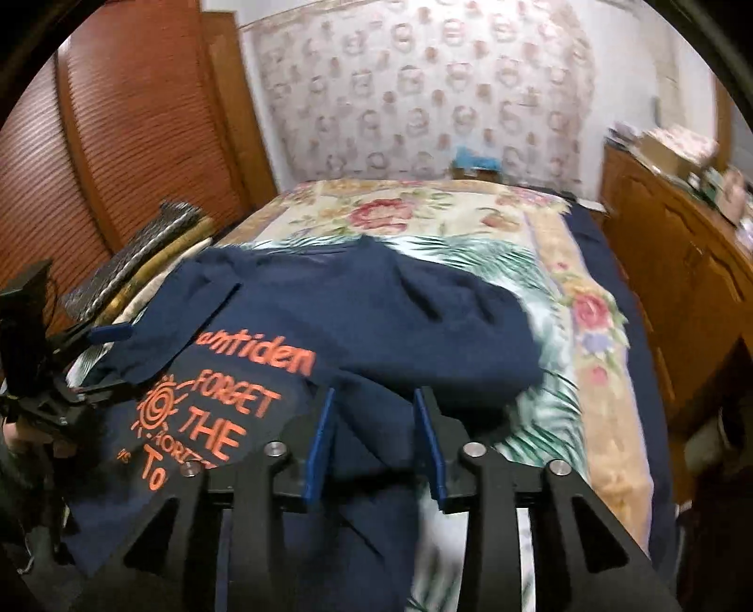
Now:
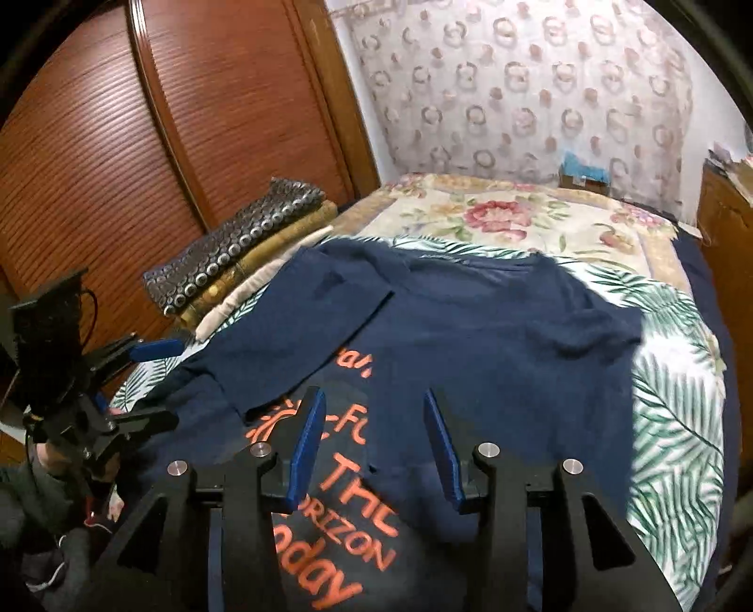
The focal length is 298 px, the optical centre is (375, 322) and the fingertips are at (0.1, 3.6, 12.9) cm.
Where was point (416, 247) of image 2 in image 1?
[267, 247]
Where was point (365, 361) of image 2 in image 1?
[218, 338]
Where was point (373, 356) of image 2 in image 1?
[226, 334]
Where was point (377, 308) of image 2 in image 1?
[226, 298]
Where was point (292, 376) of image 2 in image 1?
[165, 357]
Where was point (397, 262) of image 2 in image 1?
[248, 260]
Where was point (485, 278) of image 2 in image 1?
[313, 262]
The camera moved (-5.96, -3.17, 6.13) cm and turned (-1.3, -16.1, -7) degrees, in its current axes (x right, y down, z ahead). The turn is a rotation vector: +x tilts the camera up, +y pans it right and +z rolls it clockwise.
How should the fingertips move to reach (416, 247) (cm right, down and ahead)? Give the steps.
Match in image 1: (267, 247)
Lens distortion: too large to triangulate
Estimated depth ≈ 28.2 cm
Right of the camera ≈ 4.0 cm
Down from the camera ≈ -7.3 cm
Offset = (right, down, depth) - fingertips = (4.0, -7.3, 28.2) - (0.1, 3.6, 12.9) = (3.9, -10.9, 15.3) cm
Between the fingers? no
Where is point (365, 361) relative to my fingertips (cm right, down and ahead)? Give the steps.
Match in image 1: (218, 338)
Lens distortion: too large to triangulate
Estimated depth ≈ 18.5 cm
Right of the camera = (x - centre x) × depth / focal length = (365 - 375) × 18.5 / 298 = -0.6 cm
Down from the camera = (y - centre y) × depth / focal length = (361 - 322) × 18.5 / 298 = 2.4 cm
Offset = (right, down, depth) - fingertips = (-0.6, 2.4, 18.5) - (0.1, 3.6, 12.9) = (-0.7, -1.2, 5.6) cm
Between the fingers? no
